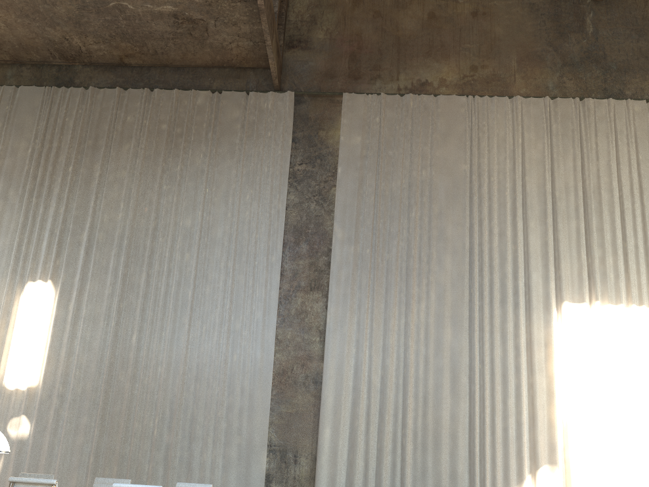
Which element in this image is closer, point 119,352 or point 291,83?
point 119,352

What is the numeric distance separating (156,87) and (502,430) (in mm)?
9654

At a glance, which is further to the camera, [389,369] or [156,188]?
[156,188]

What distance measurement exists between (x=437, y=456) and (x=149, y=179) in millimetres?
7509

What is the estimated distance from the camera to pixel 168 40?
12.1 m

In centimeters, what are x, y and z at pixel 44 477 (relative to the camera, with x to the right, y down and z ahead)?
(-326, 270, 641)

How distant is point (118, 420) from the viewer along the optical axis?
9.78 meters

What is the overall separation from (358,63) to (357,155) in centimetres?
226

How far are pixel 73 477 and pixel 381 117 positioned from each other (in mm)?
8747

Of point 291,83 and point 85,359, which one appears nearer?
point 85,359

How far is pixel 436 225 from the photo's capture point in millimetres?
10969

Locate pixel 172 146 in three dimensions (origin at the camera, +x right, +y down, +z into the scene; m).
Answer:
(-3.04, -1.90, 11.92)

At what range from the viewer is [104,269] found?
1091 cm

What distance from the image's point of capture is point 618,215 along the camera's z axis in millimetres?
10916

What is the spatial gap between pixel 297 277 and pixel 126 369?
3513 mm

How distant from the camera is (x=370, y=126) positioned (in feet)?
38.8

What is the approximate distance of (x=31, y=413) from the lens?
995cm

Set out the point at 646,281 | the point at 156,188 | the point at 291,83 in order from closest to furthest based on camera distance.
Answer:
the point at 646,281 → the point at 156,188 → the point at 291,83

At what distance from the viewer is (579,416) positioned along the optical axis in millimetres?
9486

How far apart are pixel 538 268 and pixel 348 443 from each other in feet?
15.4

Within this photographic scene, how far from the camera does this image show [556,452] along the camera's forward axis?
363 inches

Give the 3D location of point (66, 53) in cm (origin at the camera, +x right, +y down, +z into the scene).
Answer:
(-536, -389, 1264)

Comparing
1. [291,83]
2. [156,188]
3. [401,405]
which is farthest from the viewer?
[291,83]
